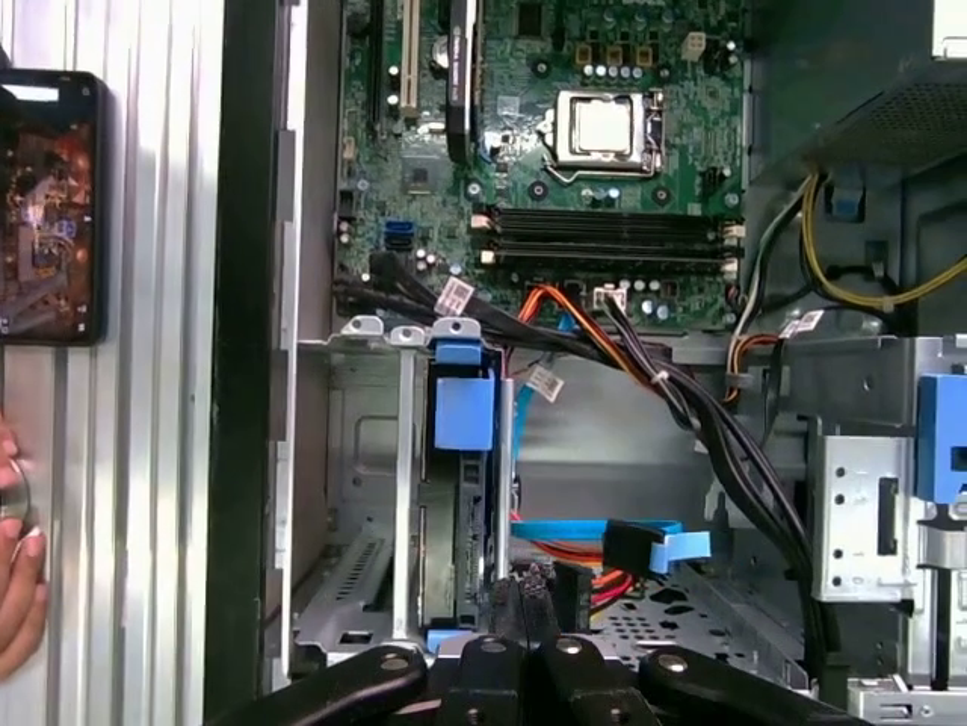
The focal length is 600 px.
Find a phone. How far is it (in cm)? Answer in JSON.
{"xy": [53, 204], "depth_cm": 35.8}
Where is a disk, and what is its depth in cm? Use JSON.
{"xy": [461, 413], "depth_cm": 21.8}
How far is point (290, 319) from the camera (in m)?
0.205
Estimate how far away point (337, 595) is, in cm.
26.6
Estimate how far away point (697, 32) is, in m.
0.350
